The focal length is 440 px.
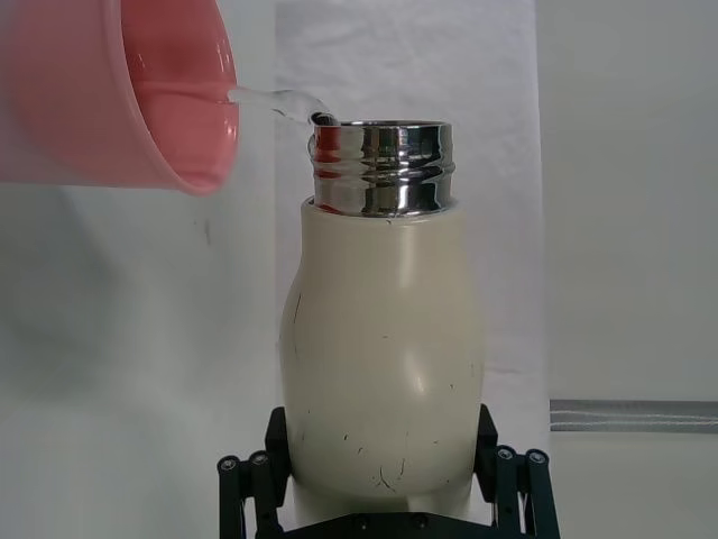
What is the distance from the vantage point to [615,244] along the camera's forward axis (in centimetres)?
75.0

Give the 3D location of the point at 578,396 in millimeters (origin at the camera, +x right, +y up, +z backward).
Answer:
(359, -200, -731)

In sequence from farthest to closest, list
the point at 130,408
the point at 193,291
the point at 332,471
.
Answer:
the point at 193,291 > the point at 130,408 > the point at 332,471

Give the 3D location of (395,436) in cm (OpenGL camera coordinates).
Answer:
(1.0, -4.8, -13.2)

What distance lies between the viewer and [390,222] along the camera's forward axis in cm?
11.8

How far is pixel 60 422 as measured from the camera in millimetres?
180

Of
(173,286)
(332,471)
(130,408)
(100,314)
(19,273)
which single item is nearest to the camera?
(332,471)

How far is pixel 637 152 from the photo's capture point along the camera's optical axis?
2.452ft

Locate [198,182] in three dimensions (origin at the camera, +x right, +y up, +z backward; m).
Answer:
(-0.050, 0.028, -0.133)

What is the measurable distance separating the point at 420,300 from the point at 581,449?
0.749m

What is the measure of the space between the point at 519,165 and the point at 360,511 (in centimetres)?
47.5

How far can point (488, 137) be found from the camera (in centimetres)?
53.0

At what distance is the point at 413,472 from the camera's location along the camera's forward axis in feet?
0.454

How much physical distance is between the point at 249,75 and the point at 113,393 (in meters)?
0.314

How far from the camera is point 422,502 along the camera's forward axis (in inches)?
5.62

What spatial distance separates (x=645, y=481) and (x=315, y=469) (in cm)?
79.4

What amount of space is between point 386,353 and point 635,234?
77.9cm

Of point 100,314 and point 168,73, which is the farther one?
point 100,314

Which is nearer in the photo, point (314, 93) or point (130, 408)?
point (130, 408)

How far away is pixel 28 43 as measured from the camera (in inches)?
3.76

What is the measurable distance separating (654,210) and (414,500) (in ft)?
2.600

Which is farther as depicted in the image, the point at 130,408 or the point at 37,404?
the point at 130,408

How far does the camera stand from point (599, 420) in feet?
2.375
